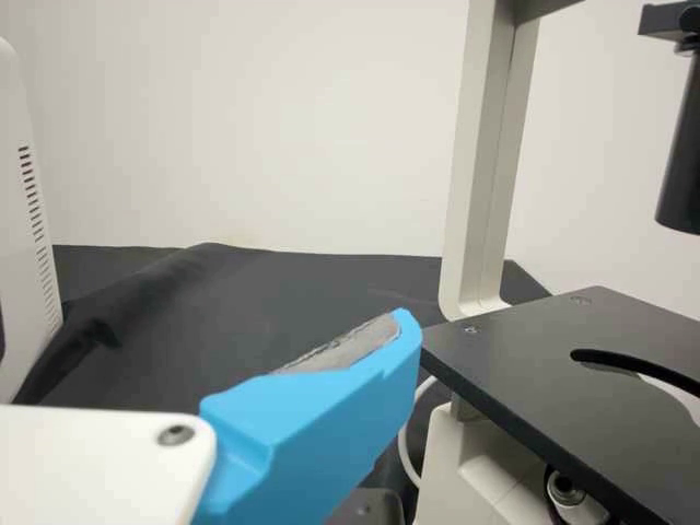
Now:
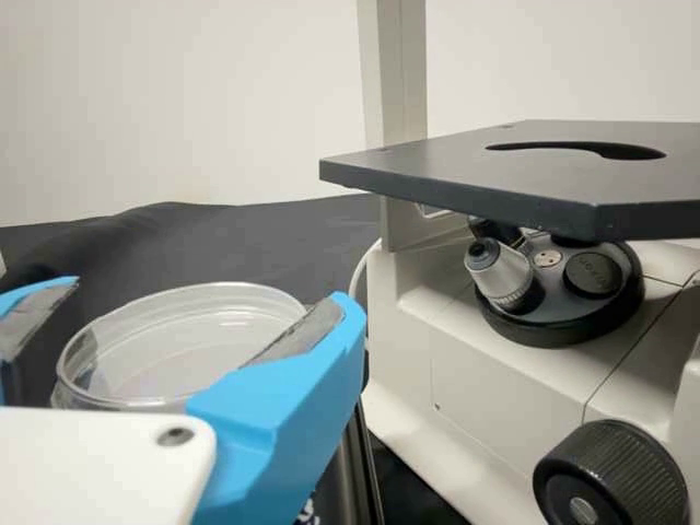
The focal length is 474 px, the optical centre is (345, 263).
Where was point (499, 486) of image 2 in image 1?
out of view
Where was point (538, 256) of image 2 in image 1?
hidden
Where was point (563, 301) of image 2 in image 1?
out of view
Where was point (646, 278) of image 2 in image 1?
out of view
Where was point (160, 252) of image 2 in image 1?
[203, 309]
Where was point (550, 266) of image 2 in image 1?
hidden
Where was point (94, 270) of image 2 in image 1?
[141, 323]
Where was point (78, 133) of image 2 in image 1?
[137, 167]
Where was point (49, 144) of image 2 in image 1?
[108, 173]
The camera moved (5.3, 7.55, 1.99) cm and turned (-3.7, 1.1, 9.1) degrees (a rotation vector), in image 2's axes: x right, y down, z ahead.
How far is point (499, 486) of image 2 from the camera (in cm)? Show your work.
In image 1: out of view, so can't triangulate
Depth by eye ≈ 24.8 cm
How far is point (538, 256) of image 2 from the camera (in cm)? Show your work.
In image 1: hidden, so can't triangulate
Depth by eye ≈ 23.9 cm
